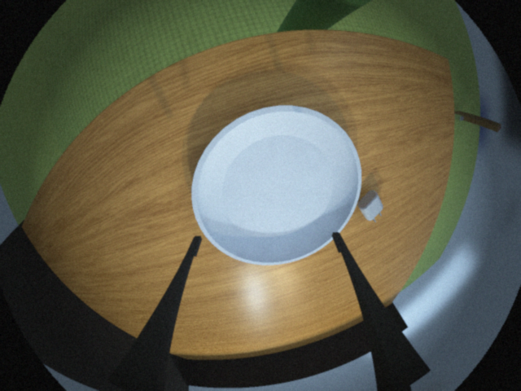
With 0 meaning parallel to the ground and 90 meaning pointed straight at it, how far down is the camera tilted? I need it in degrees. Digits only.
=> 62
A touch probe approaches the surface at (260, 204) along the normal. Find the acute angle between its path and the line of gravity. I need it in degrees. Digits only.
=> 0
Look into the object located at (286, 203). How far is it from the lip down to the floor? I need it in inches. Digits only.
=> 0.7
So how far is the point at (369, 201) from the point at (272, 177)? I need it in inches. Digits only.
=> 5.2
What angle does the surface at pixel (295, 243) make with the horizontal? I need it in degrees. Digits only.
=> 27
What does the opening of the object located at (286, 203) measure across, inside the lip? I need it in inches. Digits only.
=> 6.6
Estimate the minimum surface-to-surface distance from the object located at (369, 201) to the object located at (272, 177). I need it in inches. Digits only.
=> 0.8
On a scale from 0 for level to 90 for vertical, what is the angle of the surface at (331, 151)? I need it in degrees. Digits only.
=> 24
